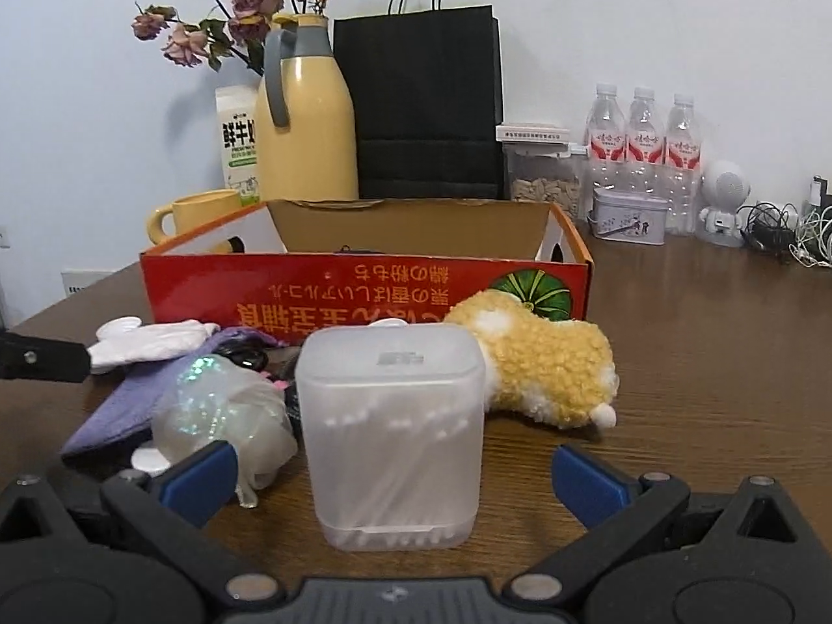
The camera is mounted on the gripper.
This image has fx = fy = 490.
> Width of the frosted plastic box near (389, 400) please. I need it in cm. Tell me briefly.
Just about 6.2 cm.
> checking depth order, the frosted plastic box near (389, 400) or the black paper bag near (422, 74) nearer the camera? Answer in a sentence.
Pretty sure it's the frosted plastic box.
